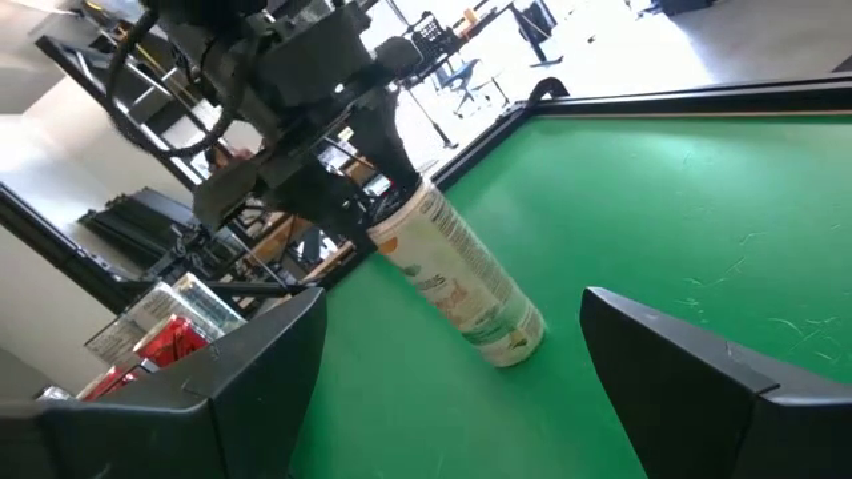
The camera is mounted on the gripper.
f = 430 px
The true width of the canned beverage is 54 millimeters.
